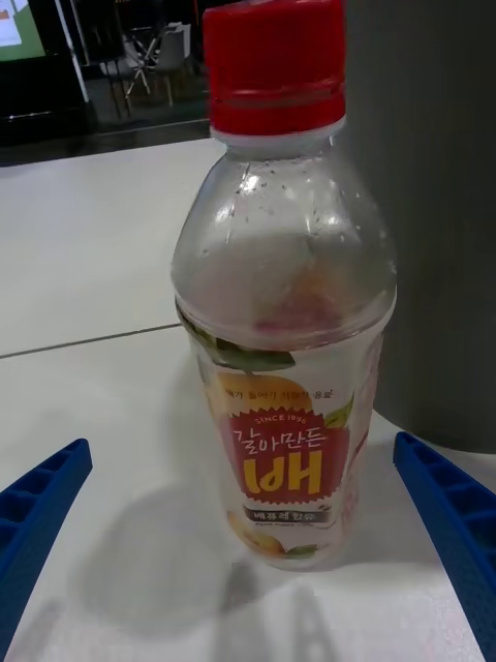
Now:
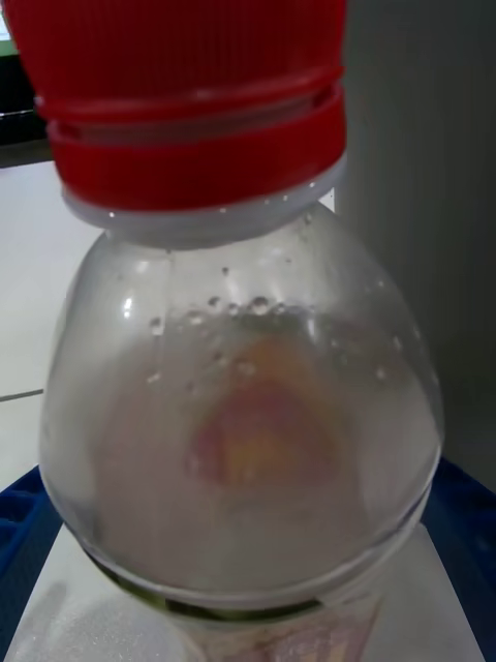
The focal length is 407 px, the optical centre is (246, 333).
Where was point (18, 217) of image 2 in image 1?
[50, 204]
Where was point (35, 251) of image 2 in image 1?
[70, 233]
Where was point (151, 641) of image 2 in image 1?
[193, 506]
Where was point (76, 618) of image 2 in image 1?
[134, 492]
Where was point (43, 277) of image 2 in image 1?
[80, 253]
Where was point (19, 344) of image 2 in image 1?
[64, 306]
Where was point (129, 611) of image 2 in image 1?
[174, 488]
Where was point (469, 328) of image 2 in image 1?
[426, 245]
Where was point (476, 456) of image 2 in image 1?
[439, 352]
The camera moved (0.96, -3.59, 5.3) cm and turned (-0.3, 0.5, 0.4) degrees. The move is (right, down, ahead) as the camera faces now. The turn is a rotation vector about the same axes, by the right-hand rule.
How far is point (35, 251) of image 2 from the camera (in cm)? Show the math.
In image 1: (70, 233)
Lens distortion: small
Corrected for the turn = (70, 233) rotated by (0.3, -0.5, -0.4) degrees = (65, 232)
Shift in x = 65 - 35 = 30 px
Pixels from centre = 65 - 246 = -181 px
Depth = (focal length * move right - pixels from centre * move ahead) / shift = (407 * 0.96 - (-181) * 5.3) / 30 = (390.72 - (-959.3)) / 30 = 1350.02 / 30 = 45.0 cm
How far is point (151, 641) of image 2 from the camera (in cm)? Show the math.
In image 1: (193, 506)
Lens distortion: small
Corrected for the turn = (193, 506) rotated by (0.3, -0.5, -0.4) degrees = (191, 504)
Shift in y = 504 - 641 = -137 px
Pixels from centre = 504 - 333 = 171 px
Depth = (focal length * move down - pixels from centre * move ahead) / shift = (407 * (-3.59) - 171 * 5.3) / (-137) = (-1461.13 - 906.3) / (-137) = -2367.43 / (-137) = 17.3 cm
